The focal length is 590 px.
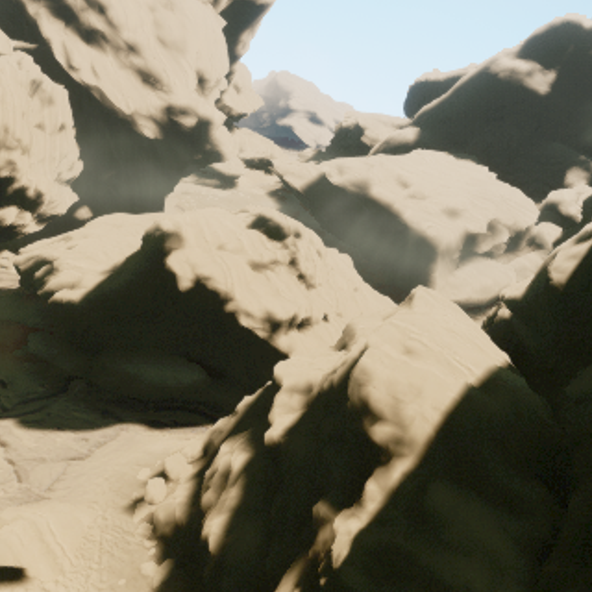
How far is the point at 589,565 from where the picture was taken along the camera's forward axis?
18.5 m

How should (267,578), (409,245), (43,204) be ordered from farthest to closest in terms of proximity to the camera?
(409,245) → (43,204) → (267,578)

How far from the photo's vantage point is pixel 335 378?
27.2 m

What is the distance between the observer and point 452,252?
225ft

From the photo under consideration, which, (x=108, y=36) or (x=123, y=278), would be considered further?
(x=108, y=36)

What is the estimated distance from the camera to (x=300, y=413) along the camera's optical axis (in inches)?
1141

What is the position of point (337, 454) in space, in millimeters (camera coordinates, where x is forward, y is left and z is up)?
(24866, -1913, -6363)

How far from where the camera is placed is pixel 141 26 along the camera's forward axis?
247 feet

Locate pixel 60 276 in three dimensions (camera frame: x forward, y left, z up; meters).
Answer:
(44.03, 15.56, 1.60)

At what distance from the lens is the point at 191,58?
7758 centimetres

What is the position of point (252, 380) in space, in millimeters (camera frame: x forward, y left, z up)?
(41574, 2521, -5475)

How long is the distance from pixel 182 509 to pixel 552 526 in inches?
642

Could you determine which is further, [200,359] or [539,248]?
[539,248]

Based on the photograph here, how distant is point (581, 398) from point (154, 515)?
66.0ft

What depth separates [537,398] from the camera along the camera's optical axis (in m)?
25.4

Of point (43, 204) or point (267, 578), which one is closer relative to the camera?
point (267, 578)

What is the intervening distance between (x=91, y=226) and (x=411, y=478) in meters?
40.1

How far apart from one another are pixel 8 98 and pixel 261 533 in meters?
45.4

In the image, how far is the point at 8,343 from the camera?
44.5m

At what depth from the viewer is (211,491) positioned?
28509 mm

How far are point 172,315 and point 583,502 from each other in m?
29.5

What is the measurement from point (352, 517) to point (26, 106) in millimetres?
50643

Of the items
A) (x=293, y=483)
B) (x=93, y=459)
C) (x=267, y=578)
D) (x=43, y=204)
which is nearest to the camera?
(x=267, y=578)
